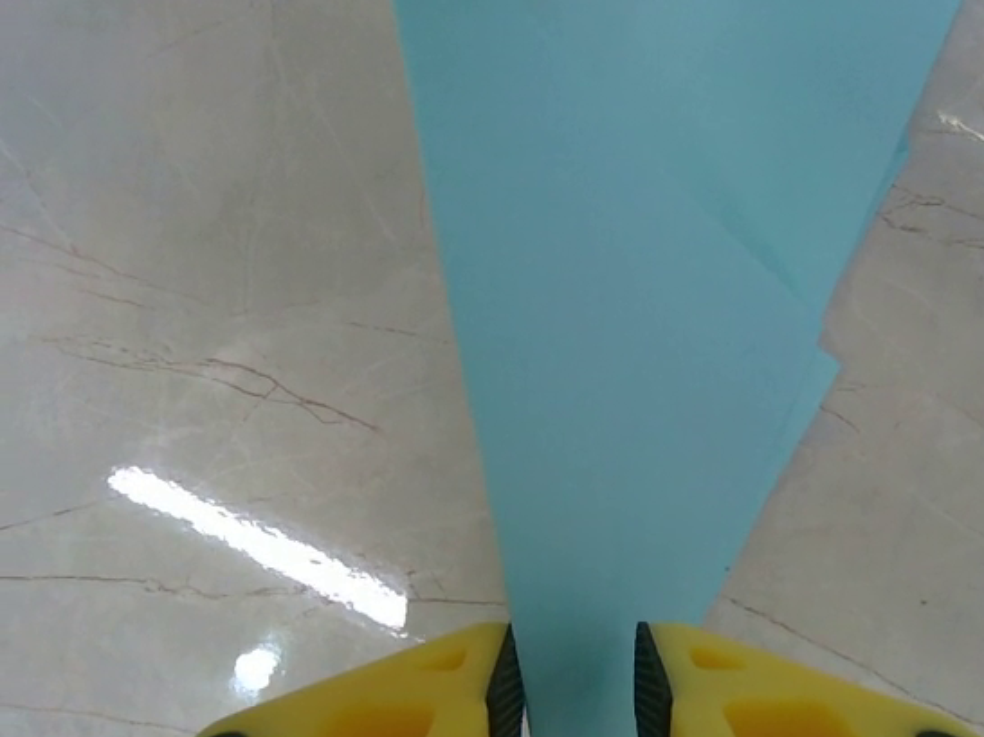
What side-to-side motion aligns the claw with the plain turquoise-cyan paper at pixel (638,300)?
1.1 cm right, approximately.
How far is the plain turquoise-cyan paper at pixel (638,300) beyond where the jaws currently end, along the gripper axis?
It's 5.1 cm.
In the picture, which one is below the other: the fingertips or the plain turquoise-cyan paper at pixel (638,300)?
In the picture, the fingertips are below the plain turquoise-cyan paper at pixel (638,300).
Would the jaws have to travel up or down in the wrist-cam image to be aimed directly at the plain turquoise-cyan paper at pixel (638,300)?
Up from the camera's view.
